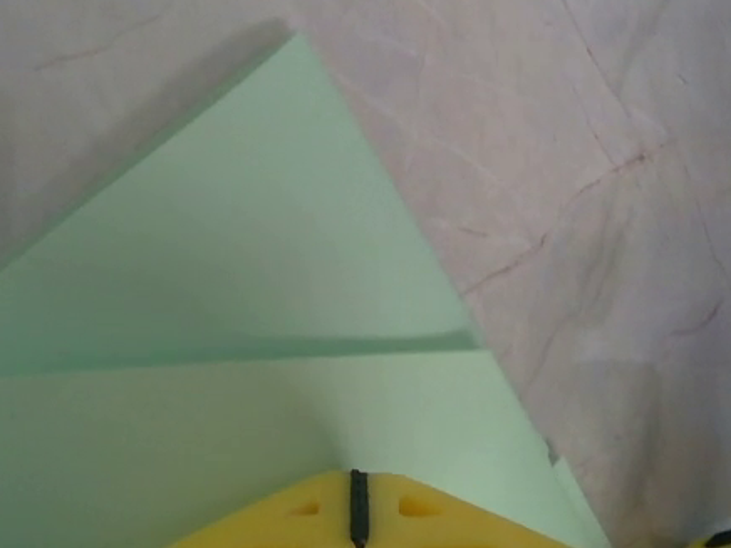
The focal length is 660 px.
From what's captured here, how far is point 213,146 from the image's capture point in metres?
0.09

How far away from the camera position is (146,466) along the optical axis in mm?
76

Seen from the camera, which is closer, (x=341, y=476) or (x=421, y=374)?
(x=341, y=476)

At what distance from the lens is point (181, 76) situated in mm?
81

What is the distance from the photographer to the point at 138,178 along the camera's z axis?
3.13 inches

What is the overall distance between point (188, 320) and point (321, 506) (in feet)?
0.09

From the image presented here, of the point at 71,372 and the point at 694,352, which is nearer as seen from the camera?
the point at 71,372

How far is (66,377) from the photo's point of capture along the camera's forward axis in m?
0.07

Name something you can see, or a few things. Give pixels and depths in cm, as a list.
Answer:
- paper [215, 260]: 8.6 cm

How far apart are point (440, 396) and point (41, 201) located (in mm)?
70

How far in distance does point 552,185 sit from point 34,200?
0.09 metres

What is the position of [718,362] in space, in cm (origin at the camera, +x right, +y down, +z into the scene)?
(9.4, 2.4, 17.5)

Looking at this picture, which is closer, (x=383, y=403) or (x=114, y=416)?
(x=114, y=416)

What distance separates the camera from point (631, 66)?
5.37 inches

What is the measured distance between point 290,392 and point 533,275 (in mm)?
58

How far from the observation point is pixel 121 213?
7.9 cm

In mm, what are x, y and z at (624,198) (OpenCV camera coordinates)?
(55, -16, 140)

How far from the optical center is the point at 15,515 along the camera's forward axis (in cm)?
7.2
